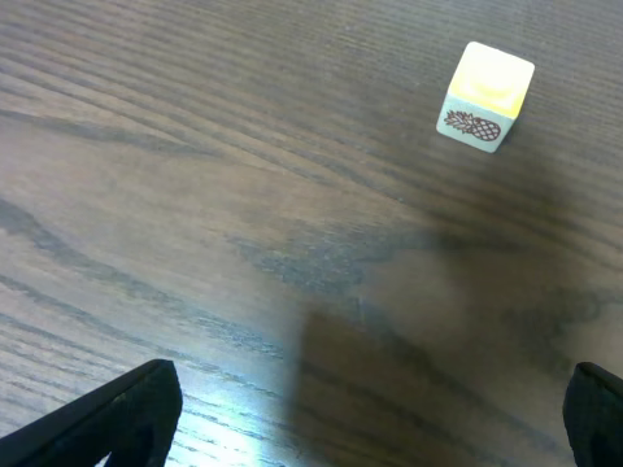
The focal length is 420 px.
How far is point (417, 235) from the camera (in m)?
0.183
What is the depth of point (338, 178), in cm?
19.0
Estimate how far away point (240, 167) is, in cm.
19.0
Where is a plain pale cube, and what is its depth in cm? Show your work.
Position in the image: (491, 78)
Opposite edges: (467, 143), (502, 52)
Span in pixels = sqrt((502 - 467)^2 + (143 - 52)^2) = 97 px
Real span ≈ 4.0 cm
Depth = focal length * real span / span in pixels = 420 * 4.0 / 97 = 17.3 cm
